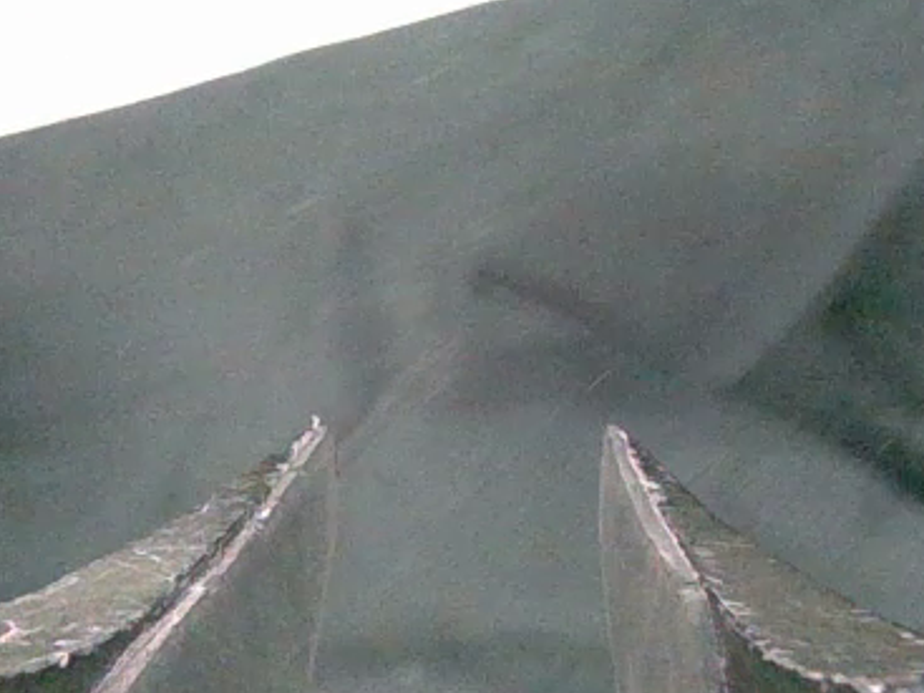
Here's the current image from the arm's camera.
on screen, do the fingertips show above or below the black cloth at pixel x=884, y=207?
below

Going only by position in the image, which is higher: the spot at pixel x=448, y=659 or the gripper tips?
the gripper tips

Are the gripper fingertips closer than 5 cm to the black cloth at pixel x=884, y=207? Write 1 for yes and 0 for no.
0

